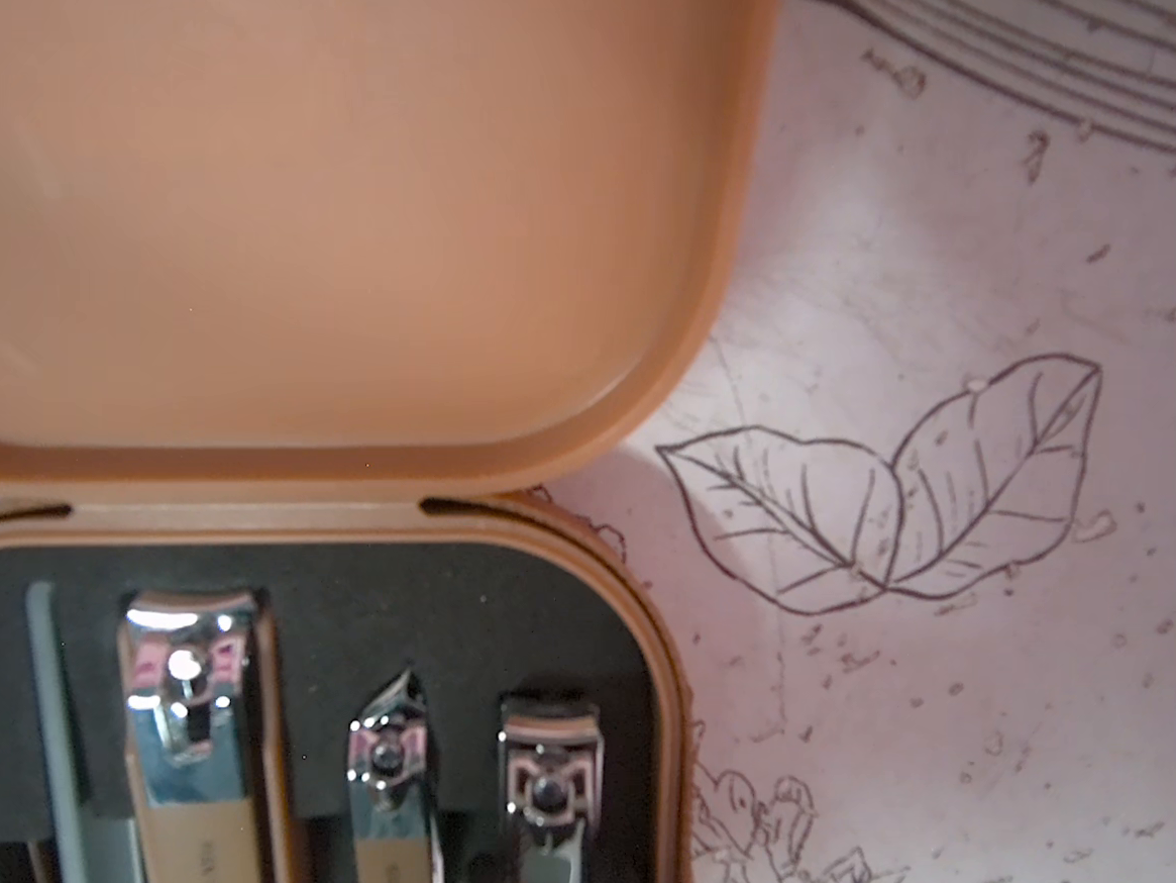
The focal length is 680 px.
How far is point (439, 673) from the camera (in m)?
0.091
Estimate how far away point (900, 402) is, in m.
0.100
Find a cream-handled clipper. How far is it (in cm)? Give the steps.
Pixel: (187, 634)
Edge pixels: (145, 861), (263, 855)
Size in pixels = sqrt((263 - 145)^2 + (861 - 855)^2) = 118 px
Real size ≈ 1.5 cm
Depth = focal length * real size / size in pixels = 680 * 1.5 / 118 = 8.6 cm
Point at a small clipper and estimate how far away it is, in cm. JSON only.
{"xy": [550, 731], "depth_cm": 9.0}
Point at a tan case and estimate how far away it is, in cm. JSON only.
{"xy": [5, 176], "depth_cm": 7.4}
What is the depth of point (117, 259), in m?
0.077
